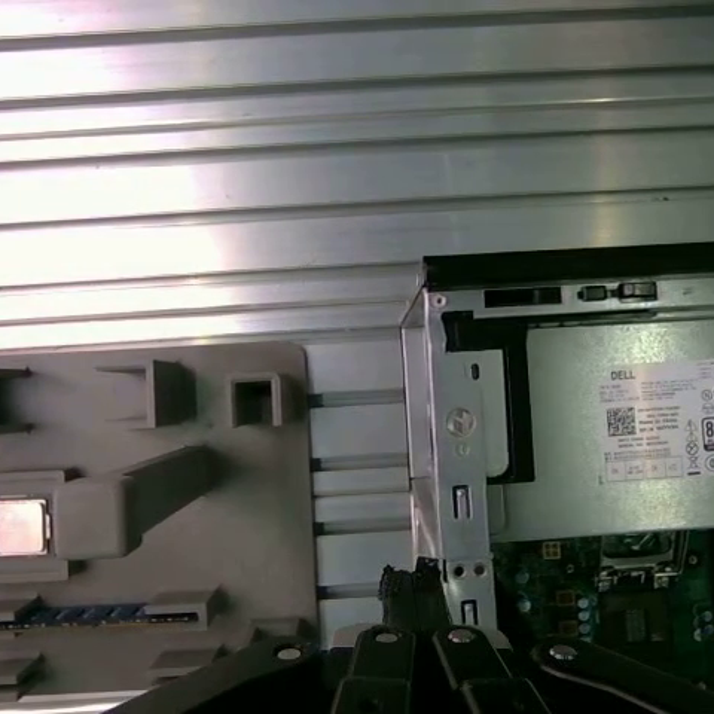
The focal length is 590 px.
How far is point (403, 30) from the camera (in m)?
0.378
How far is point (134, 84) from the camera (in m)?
0.376
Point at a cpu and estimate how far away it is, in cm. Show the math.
Location: (23, 524)
Endpoints: (21, 499), (21, 555)
Span in the image = 555 - 499 = 56 px
Physical span ≈ 3.4 cm
Depth = focal length × physical span / span in the image = 590 × 3.4 / 56 = 35.8 cm
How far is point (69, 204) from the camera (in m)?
0.373
